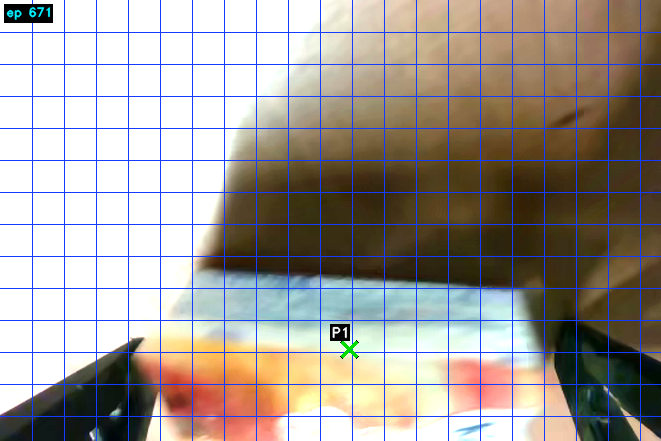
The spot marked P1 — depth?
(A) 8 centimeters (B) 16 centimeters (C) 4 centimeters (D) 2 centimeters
(A)
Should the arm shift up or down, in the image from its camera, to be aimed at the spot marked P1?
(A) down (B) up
(B)
